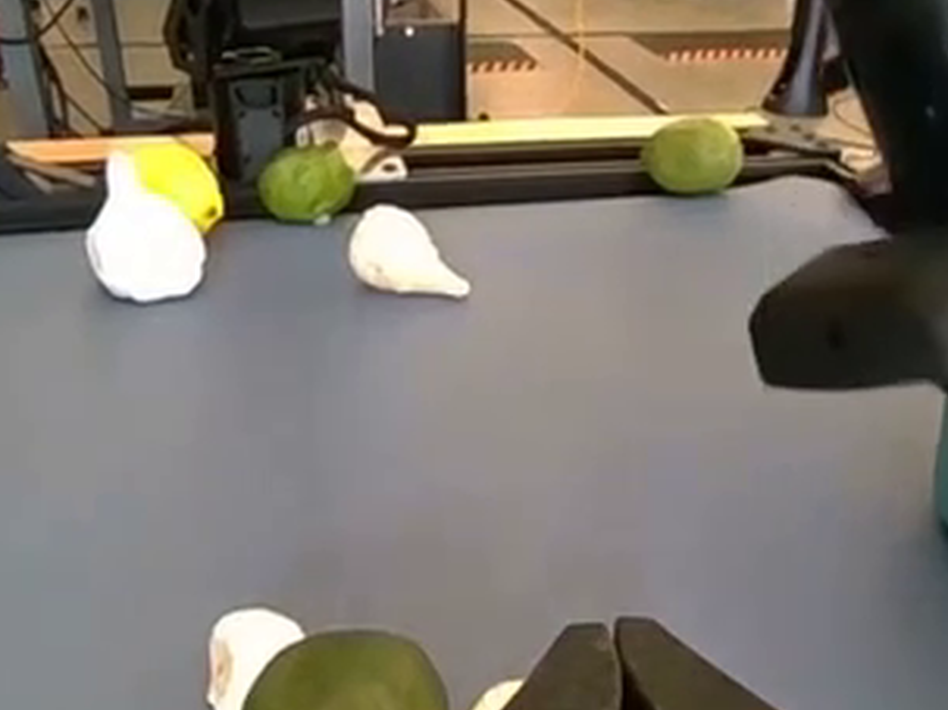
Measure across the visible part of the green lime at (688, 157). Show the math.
True span ~ 6.1 cm
Opposite edges: (642, 157), (743, 157)
Span in the image = 743 - 642 = 101 px
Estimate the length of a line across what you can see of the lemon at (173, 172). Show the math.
True span ~ 5.4 cm
Opposite edges: (144, 148), (224, 213)
Span in the image = sqrt((224 - 144)**2 + (213 - 148)**2) = 103 px
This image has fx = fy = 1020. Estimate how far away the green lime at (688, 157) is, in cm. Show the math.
Depth = focal length * true span / span in the image = 1020 * 6.1 / 101 = 61.6 cm
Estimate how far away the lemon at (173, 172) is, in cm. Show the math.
Depth = focal length * true span / span in the image = 1020 * 5.4 / 103 = 53.5 cm
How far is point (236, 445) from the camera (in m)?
0.40
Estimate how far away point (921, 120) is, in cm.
27.2
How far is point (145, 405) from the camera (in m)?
0.42
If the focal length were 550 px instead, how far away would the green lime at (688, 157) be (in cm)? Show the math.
Depth = focal length * true span / span in the image = 550 * 6.1 / 101 = 33.2 cm
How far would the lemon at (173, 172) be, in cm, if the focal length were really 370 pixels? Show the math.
Depth = focal length * true span / span in the image = 370 * 5.4 / 103 = 19.4 cm
